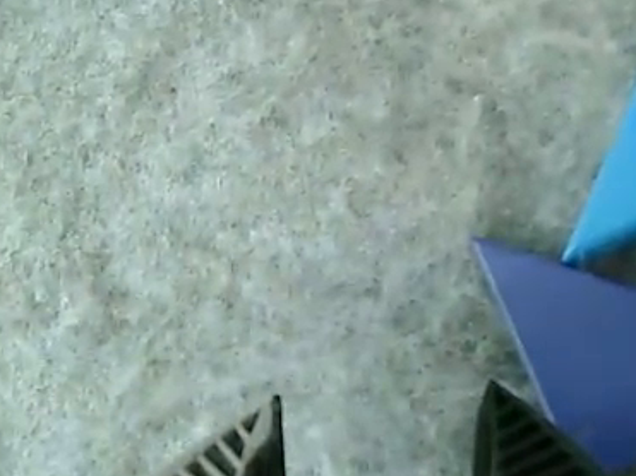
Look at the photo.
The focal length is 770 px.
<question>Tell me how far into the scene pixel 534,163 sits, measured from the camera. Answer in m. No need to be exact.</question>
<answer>roughly 0.15 metres</answer>
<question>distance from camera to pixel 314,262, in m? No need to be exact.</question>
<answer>roughly 0.17 metres</answer>
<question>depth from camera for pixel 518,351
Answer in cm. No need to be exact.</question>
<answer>roughly 14 centimetres</answer>
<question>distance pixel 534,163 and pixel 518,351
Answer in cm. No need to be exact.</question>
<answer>roughly 4 centimetres</answer>
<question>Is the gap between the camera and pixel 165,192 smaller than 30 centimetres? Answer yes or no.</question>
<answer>yes</answer>
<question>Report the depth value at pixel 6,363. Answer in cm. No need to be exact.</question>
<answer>roughly 21 centimetres</answer>
